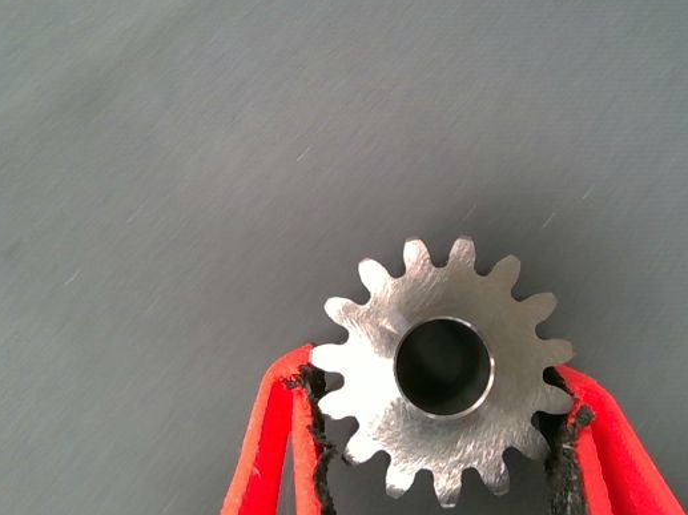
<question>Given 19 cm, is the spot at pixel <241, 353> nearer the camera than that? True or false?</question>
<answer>True.</answer>
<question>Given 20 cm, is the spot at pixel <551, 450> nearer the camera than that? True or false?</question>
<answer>True.</answer>
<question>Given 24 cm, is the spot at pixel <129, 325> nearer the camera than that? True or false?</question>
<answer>True.</answer>
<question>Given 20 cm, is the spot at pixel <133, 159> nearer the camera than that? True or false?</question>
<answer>True.</answer>
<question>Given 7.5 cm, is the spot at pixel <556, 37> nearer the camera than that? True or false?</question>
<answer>False.</answer>
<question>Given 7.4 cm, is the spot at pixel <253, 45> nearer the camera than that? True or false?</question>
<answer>False.</answer>
